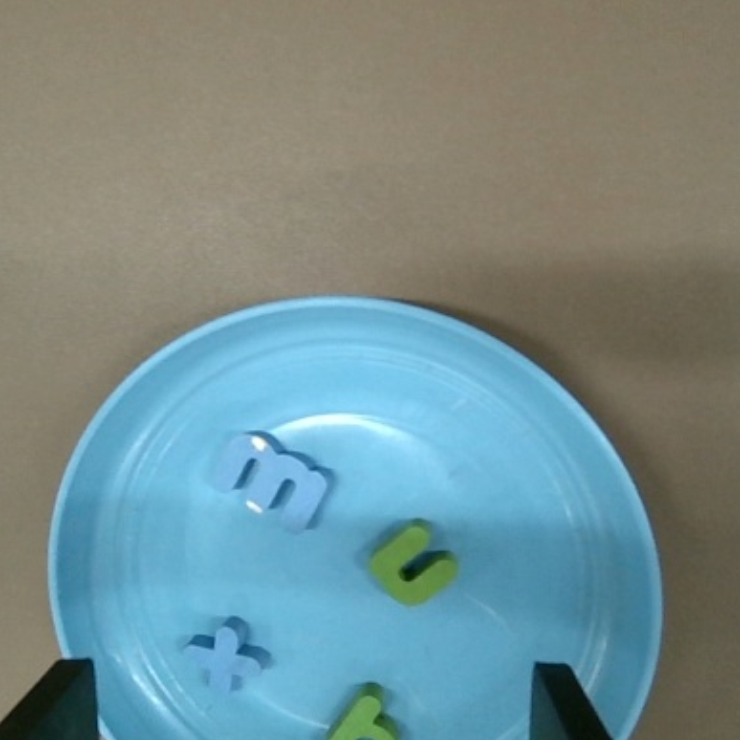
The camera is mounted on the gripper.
Horizontally, the blue plate at <565, 436> is offset from the gripper to the right.
Only counting the approach direction, the blue plate at <565, 436> is forward of the fingertip plane by 6.6 centimetres.
In this camera frame, the fingers aim at the blue plate at <565, 436> once they move up.
